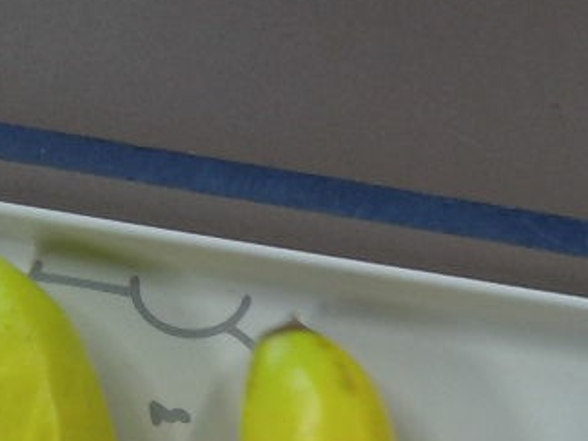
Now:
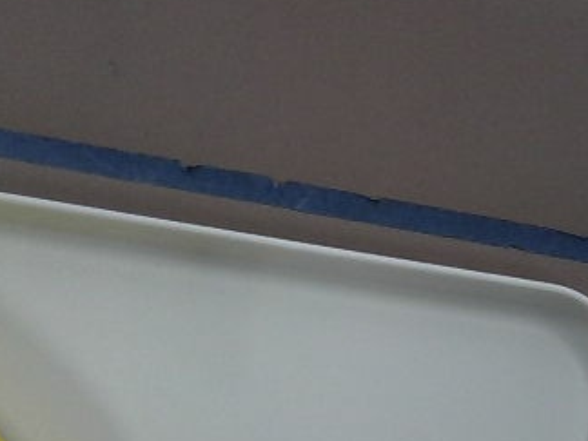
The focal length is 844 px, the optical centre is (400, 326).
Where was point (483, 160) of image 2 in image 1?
out of view
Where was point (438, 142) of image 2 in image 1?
out of view
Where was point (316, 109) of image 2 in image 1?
out of view
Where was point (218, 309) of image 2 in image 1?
out of view
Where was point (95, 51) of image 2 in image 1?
[535, 92]
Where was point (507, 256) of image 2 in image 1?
out of view
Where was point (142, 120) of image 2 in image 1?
out of view
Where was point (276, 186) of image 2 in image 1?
out of view
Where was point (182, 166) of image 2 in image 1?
out of view
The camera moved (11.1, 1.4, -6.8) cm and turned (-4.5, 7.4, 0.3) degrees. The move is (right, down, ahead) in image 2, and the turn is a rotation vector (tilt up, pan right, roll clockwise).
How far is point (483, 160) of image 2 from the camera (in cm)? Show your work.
In image 1: out of view, so can't triangulate
Estimated depth ≈ 30.2 cm
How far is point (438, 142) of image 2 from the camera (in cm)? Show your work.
In image 1: out of view, so can't triangulate
Estimated depth ≈ 30.1 cm
